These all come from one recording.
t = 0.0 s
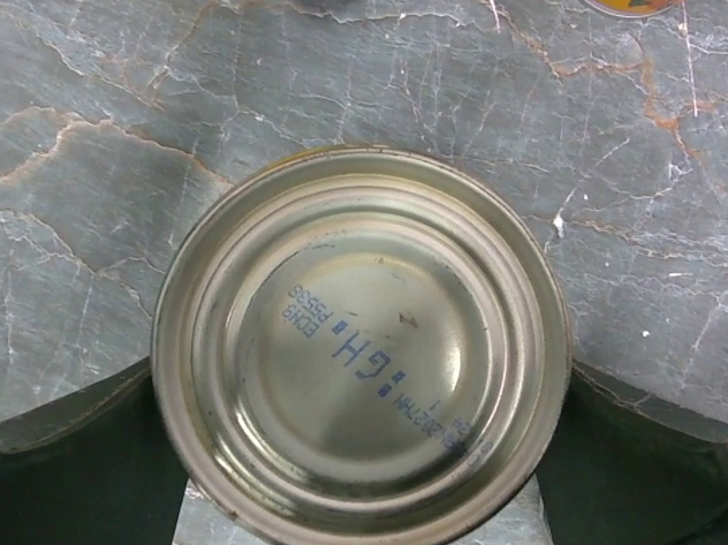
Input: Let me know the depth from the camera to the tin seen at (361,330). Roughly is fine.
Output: It's about 10 centimeters away.
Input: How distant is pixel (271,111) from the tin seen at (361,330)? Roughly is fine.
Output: approx 13 centimeters
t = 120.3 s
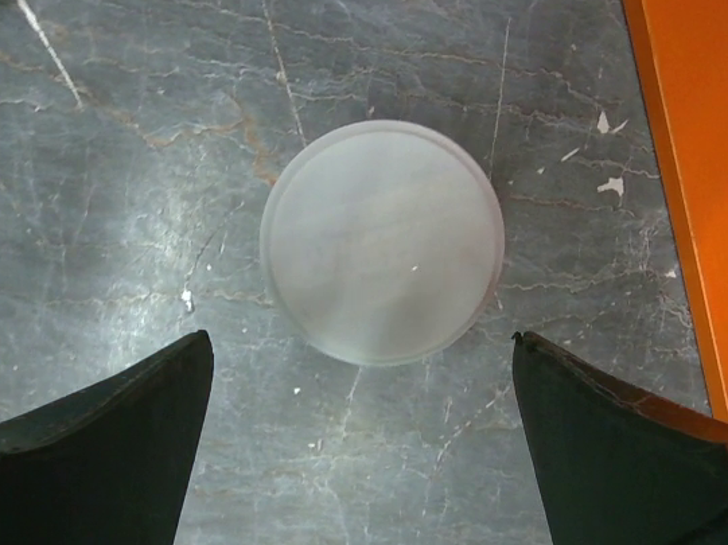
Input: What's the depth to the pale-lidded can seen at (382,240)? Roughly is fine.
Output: 14 centimeters or so.
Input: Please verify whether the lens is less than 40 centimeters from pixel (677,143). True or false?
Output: true
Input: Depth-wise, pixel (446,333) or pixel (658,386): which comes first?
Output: The closer one is pixel (446,333).
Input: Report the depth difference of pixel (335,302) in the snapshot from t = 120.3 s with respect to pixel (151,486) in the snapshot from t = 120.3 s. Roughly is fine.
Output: Approximately 4 centimeters.
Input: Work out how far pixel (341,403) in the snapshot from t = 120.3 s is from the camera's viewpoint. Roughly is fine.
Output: Maybe 22 centimeters.
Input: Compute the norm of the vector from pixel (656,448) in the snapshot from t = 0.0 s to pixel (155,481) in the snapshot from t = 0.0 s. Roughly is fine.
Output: About 10 centimeters, straight-line.
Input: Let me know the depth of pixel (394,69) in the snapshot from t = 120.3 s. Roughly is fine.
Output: Roughly 20 centimeters.
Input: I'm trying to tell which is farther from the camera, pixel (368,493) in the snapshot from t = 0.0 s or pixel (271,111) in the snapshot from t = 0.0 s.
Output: I'd go with pixel (271,111) in the snapshot from t = 0.0 s.
